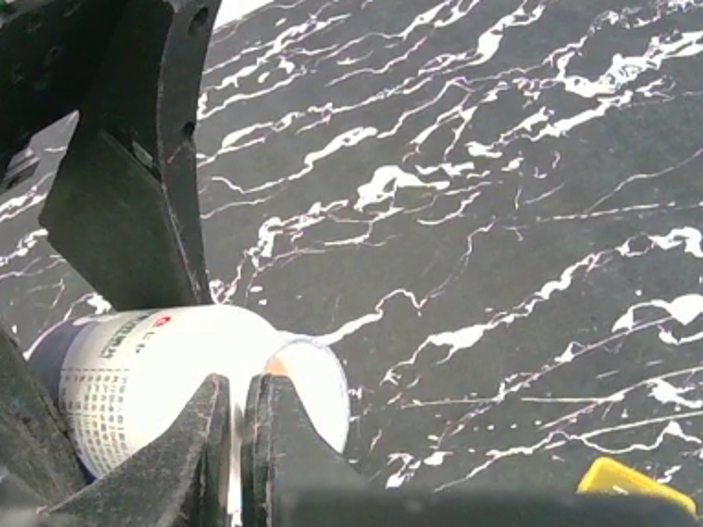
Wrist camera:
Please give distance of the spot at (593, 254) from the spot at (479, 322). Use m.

Approximately 0.071 m.

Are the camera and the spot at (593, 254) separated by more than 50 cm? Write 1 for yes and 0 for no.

0

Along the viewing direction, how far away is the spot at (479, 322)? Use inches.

Approximately 15.2 in.

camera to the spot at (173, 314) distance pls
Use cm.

Approximately 17.0 cm.

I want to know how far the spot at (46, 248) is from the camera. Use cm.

Approximately 50.5 cm.

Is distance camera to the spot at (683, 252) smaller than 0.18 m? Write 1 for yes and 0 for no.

0

